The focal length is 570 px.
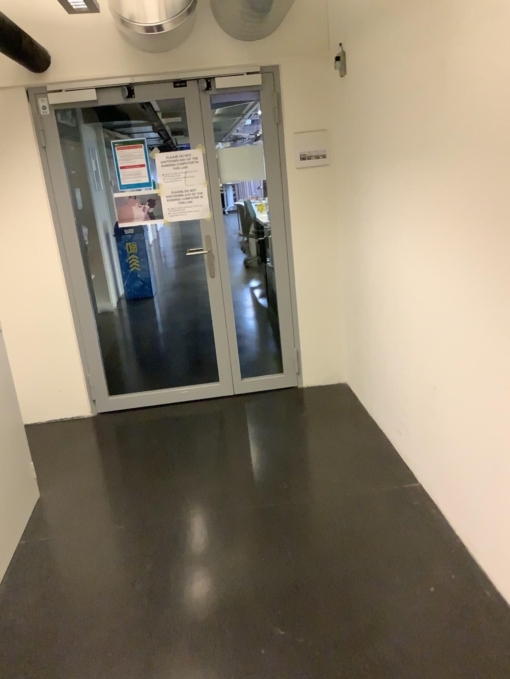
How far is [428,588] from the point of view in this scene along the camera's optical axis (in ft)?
6.82

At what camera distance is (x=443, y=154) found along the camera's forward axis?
203cm

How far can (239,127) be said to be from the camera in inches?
142

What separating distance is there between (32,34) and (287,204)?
1773mm

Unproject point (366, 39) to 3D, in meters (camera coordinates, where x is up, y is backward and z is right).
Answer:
(1.40, -2.70, 0.54)

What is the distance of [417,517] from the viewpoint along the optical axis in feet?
8.19

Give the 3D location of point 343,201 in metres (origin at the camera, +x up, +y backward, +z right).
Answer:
(0.81, -3.52, 0.55)

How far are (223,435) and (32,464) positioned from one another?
111cm

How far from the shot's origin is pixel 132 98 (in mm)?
3389

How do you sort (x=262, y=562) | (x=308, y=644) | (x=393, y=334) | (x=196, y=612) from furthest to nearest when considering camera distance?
(x=393, y=334) → (x=262, y=562) → (x=196, y=612) → (x=308, y=644)

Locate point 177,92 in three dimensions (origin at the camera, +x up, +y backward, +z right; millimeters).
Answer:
(1445, -3412, -457)

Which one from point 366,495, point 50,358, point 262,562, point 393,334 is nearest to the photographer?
point 262,562

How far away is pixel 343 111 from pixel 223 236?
1049mm

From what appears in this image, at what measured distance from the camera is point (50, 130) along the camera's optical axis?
11.1ft

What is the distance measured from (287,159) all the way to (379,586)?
8.37 feet

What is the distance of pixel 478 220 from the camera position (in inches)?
72.3

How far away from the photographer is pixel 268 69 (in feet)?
11.3

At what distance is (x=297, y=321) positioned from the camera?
12.8ft

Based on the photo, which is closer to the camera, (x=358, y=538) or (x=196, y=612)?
(x=196, y=612)

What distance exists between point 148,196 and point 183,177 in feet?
0.82

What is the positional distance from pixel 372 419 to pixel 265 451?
69 cm

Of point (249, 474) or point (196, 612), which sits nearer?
point (196, 612)

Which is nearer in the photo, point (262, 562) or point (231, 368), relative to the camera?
point (262, 562)
